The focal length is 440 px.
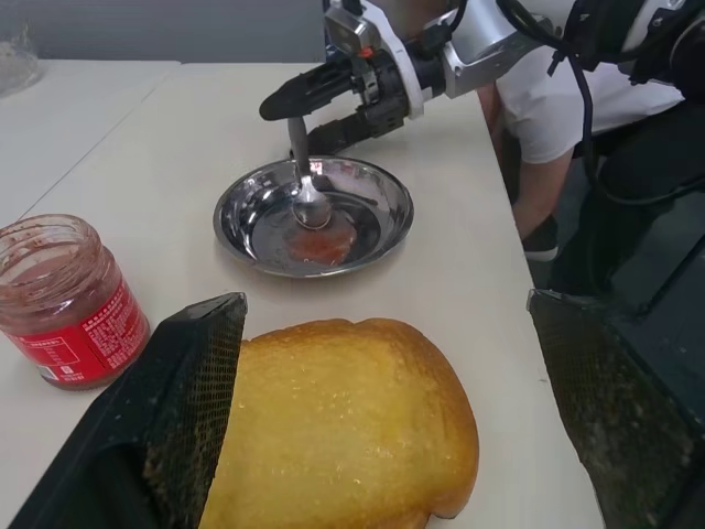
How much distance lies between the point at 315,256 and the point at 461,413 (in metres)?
0.149

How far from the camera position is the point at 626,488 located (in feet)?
0.220

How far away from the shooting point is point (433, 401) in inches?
7.33

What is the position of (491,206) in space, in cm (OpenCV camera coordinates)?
(10.5, -4.7, 33.1)

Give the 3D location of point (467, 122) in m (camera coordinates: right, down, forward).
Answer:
(0.114, -0.145, 0.432)

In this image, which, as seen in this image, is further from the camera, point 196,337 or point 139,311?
point 139,311

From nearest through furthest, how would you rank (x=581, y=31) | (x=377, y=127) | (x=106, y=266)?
(x=106, y=266) < (x=581, y=31) < (x=377, y=127)

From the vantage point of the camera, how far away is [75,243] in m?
0.200

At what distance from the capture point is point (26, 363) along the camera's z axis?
0.790 ft

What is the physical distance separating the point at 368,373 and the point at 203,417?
0.442 ft

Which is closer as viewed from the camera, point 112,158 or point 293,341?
point 293,341

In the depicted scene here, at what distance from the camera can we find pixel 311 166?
1.118ft

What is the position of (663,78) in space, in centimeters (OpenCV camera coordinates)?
(20.7, -12.7, 28.7)

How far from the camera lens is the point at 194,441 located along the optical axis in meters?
0.068

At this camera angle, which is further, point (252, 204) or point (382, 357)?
point (252, 204)

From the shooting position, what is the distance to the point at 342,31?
0.291 meters

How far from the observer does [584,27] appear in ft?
0.910

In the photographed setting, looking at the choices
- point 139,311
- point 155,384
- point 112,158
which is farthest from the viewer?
point 112,158

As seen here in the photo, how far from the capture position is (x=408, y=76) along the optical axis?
31.4cm

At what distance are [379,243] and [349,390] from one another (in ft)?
0.399

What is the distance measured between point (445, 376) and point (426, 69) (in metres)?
0.231

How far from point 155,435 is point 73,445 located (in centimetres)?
1.1

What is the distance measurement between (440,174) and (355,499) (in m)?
0.269
